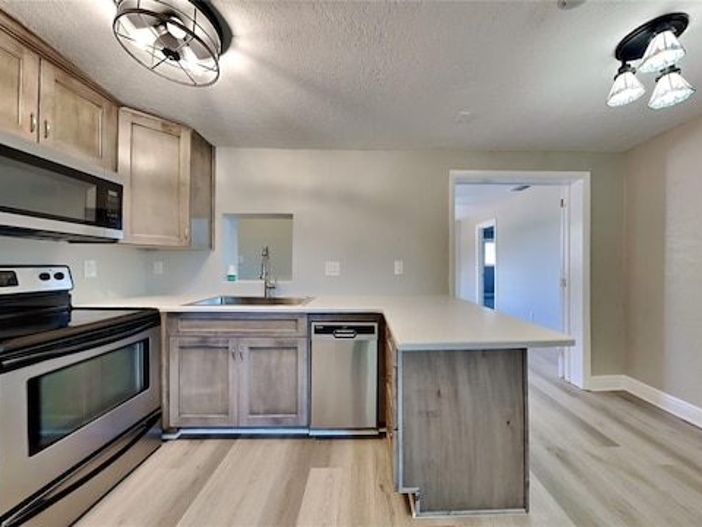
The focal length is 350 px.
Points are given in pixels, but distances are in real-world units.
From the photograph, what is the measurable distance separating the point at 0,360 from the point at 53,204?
752 millimetres

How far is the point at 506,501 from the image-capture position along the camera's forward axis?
1.54 metres

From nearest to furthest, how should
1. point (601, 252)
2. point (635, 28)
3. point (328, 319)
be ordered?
point (635, 28) < point (328, 319) < point (601, 252)

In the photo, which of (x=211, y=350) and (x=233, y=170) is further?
(x=233, y=170)

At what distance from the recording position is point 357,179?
3021 mm

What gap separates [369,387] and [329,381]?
0.25 m

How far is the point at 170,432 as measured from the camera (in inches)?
91.8

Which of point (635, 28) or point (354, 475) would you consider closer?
point (635, 28)

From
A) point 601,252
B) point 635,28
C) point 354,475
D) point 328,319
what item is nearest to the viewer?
point 635,28

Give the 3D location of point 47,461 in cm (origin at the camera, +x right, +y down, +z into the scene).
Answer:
(-119, 78, 147)

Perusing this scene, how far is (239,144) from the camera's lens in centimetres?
293

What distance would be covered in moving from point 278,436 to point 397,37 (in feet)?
7.70

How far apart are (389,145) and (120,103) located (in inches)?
72.6

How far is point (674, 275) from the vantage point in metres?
2.47

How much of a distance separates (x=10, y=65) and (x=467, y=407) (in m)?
2.50

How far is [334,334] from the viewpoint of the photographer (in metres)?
2.27

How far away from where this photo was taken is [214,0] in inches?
54.8

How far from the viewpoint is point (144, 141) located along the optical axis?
95.0 inches

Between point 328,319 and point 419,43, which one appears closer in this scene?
point 419,43

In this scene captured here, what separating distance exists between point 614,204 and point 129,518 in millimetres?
3922

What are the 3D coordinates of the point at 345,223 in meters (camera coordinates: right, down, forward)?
(-0.03, -0.34, 3.03)

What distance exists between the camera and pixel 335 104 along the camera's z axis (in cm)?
220

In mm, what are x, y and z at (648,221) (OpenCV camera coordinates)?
(2398, -334, 2716)
